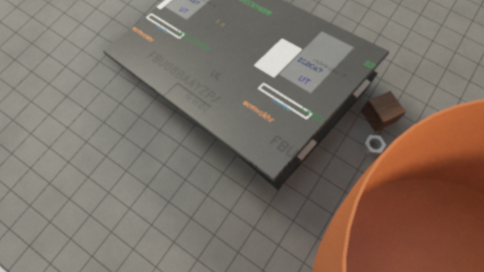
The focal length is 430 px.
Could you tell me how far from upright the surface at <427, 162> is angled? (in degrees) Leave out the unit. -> 7
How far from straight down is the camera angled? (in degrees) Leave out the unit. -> 22
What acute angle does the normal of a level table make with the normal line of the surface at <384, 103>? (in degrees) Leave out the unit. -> 0
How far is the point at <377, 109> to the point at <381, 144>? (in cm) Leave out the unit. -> 2.5
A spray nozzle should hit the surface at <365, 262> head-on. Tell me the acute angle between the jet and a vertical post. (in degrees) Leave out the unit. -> 0
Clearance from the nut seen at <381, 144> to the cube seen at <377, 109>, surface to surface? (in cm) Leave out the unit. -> 0.5
